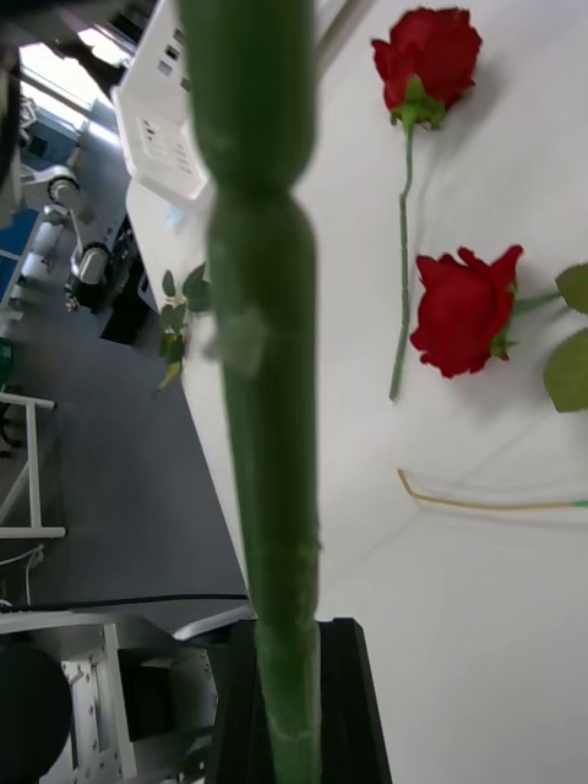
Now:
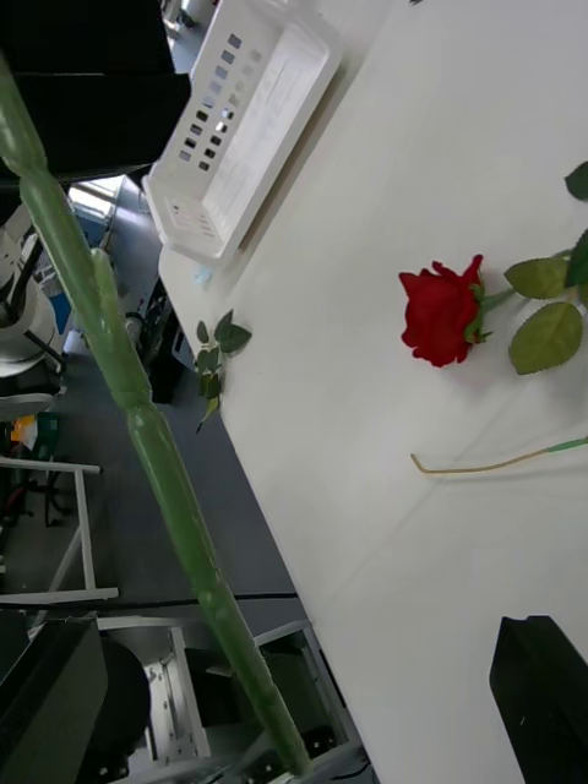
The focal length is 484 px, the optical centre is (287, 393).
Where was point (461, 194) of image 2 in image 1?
[498, 162]
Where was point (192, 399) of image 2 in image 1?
[156, 344]
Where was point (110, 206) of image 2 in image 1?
[83, 119]
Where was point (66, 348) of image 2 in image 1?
[25, 271]
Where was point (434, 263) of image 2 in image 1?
[461, 250]
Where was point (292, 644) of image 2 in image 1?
[238, 631]
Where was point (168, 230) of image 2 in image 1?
[137, 159]
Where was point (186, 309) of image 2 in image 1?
[153, 254]
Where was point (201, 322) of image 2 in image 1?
[168, 272]
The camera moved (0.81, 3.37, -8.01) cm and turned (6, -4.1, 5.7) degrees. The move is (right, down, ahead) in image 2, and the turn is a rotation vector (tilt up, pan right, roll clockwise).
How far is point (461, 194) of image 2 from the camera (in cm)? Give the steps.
In image 1: (498, 162)
Lens distortion: small
With the camera's turn undone = (498, 162) rotated by (-6, 4.1, -5.7) degrees = (508, 194)
Parallax in x = 508 - 461 = 47 px
Pixels from centre = 508 - 287 = 221 px
Depth = (focal length * move right - pixels from centre * move ahead) / parallax = (484 * 0.81 - 221 * (-8.01)) / 47 = (392.04 - (-1770.21)) / 47 = 2162.25 / 47 = 46.0 cm
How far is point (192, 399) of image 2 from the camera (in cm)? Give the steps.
In image 1: (156, 344)
Lens distortion: small
With the camera's turn undone = (156, 344) rotated by (-6, 4.1, -5.7) degrees = (191, 406)
Parallax in y = 406 - 399 = 7 px, too small to triangulate
Depth by eye ~ 247.0 cm
